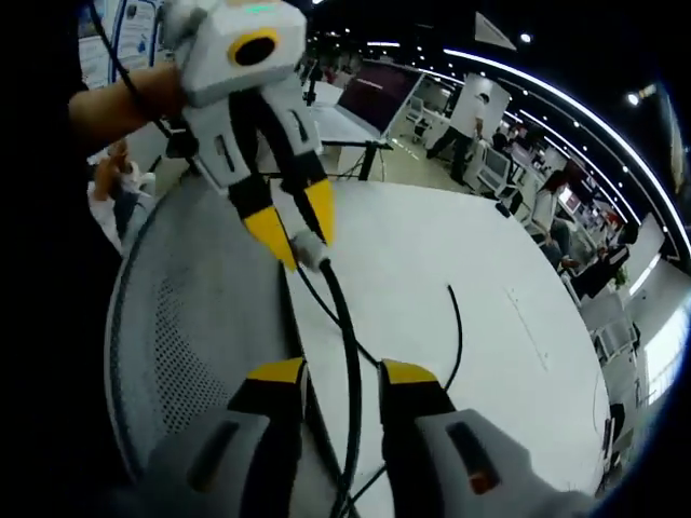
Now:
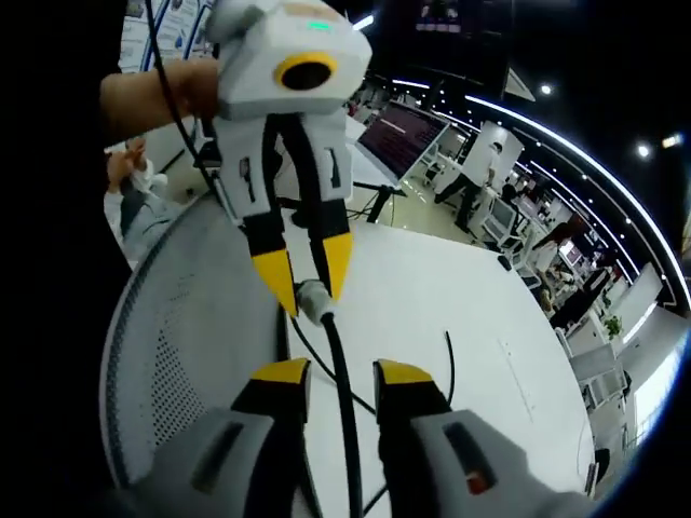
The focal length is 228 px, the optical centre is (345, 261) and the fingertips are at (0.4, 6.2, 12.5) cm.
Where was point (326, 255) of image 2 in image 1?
[311, 203]
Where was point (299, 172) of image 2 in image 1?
[269, 137]
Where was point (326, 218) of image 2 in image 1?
[303, 171]
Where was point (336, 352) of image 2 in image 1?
[337, 298]
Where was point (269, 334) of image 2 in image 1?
[272, 299]
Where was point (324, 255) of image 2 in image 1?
[309, 204]
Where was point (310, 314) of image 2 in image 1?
[308, 264]
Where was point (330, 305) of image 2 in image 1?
[326, 252]
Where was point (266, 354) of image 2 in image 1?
[271, 322]
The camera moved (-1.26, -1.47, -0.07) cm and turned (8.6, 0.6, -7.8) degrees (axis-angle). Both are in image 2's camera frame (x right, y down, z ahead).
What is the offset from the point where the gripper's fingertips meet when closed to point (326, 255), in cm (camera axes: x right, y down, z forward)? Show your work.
Same point in image 1: (311, 203)
Lens distortion: too large to triangulate
Depth ≈ 13.8 cm
Right of the camera = (x - centre x) * depth / focal length = (326 - 345) * 13.8 / 228 = -1.1 cm
Down from the camera = (y - centre y) * depth / focal length = (255 - 261) * 13.8 / 228 = -0.4 cm
From the fingertips = (right, down, depth) - fingertips = (-1.1, -0.4, 13.8) - (0.4, 6.2, 12.5) = (-1.5, -6.6, 1.3) cm
Would the fingertips close on that exact spot? no
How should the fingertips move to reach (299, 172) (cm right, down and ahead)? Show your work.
Same point in image 1: (269, 137)
Lens distortion: too large to triangulate
Depth ≈ 14.0 cm
Right of the camera ≈ -3.0 cm
Down from the camera ≈ -5.9 cm
From the fingertips = (right, down, depth) - fingertips = (-3.0, -5.9, 14.0) - (0.4, 6.2, 12.5) = (-3.4, -12.1, 1.5) cm
Would the fingertips close on that exact spot? no
